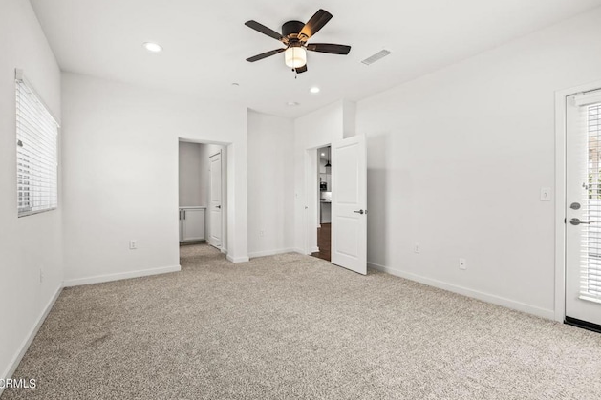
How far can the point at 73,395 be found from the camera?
1640 millimetres

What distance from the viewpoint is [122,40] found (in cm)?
287

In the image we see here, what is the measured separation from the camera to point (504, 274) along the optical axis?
296 cm

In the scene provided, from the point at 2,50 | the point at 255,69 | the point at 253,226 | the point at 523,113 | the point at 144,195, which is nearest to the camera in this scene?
the point at 2,50

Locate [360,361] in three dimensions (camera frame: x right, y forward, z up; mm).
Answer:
(418, 1974, -1118)

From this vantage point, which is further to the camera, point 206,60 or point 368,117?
point 368,117

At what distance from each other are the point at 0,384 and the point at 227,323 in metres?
1.42

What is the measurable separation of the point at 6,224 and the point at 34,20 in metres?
1.88

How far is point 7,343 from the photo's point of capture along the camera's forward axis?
5.91 ft

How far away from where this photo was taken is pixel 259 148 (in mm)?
5438

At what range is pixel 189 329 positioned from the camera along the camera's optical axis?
2.45 meters

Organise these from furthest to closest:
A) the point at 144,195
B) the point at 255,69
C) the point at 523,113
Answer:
1. the point at 144,195
2. the point at 255,69
3. the point at 523,113

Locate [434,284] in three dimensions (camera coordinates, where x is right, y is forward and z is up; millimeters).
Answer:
(1696, 3602, -1064)

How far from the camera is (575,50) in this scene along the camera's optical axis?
251 centimetres

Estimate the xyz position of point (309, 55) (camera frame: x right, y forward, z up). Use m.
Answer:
(0.10, 3.19, 1.63)

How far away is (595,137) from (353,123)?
2946 millimetres

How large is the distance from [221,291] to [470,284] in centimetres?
291

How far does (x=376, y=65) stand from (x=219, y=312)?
330 cm

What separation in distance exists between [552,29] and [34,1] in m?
4.50

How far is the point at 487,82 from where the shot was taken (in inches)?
121

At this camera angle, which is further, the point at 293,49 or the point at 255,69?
the point at 255,69

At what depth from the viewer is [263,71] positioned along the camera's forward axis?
11.7 feet

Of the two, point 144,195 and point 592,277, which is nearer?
point 592,277
